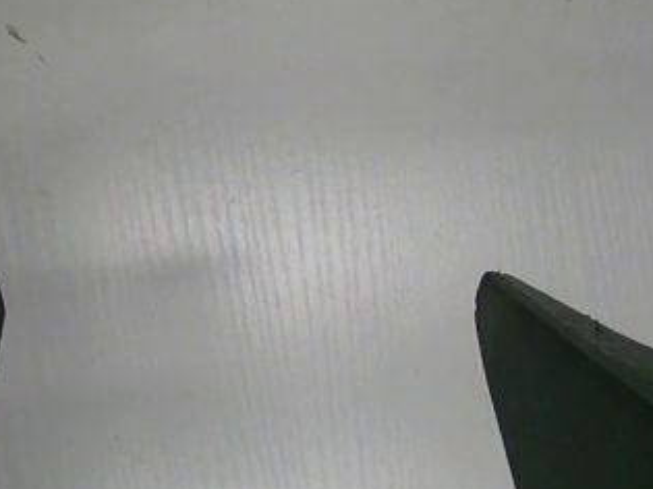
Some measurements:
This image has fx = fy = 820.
Camera distance of the spot at pixel (370, 83) (cm)?
29.0cm
Need the camera-distance difference: the white bench at (241, 1) minus the spot at pixel (635, 380). Use cm.
17.7cm
depth from camera for the spot at pixel (146, 139)
Use cm.
26.4cm
I need the actual distance from the white bench at (241, 1) to the spot at pixel (318, 367), not the on-screen one. Use cm.
12.9cm
Between the spot at pixel (59, 127) and the spot at pixel (146, 139), how far is it (cm)?
2.8cm
Tell me how far into the scene the spot at pixel (318, 367) sits, measured from the camera. Use cm.
28.3cm
